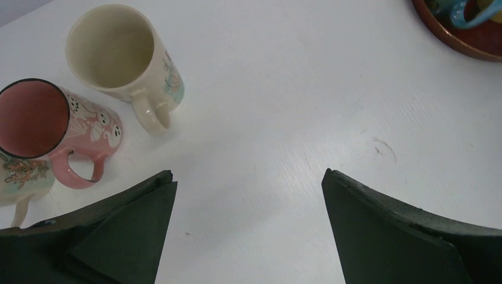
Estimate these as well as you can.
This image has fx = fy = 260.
Determine whether the handle at [152, 116] is within 0.4 m of the end-effector fingertips.
A: Yes
B: No
-> A
Relative to the TCP, is the mug at [119, 60] off to the right?
A: Yes
B: No
-> B
